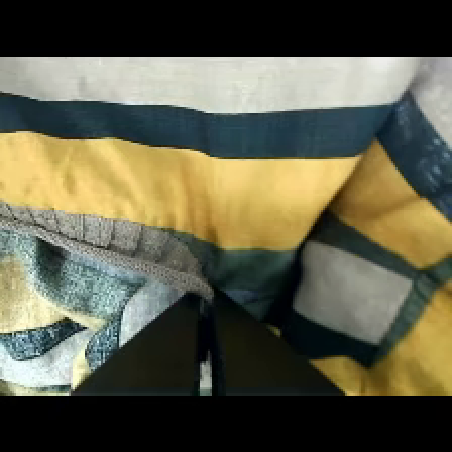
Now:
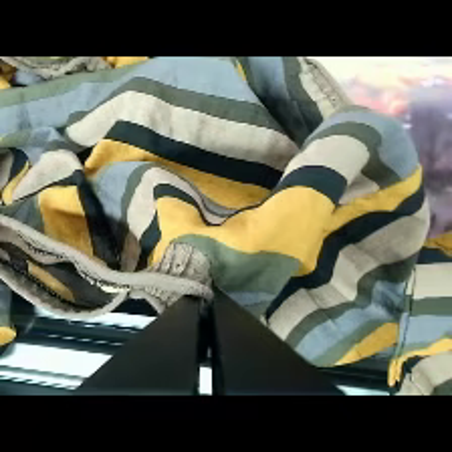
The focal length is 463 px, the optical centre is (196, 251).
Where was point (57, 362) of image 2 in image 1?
out of view
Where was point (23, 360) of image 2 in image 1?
out of view
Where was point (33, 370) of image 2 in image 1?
out of view
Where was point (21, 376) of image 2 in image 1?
out of view
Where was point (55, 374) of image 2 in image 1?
out of view
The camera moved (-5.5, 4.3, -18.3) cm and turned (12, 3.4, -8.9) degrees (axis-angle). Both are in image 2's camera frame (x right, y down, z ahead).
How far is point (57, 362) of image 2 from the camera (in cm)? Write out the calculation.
In image 1: out of view, so can't triangulate
Depth ≈ 45.3 cm
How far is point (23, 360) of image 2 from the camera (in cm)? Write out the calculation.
In image 1: out of view, so can't triangulate
Depth ≈ 46.1 cm
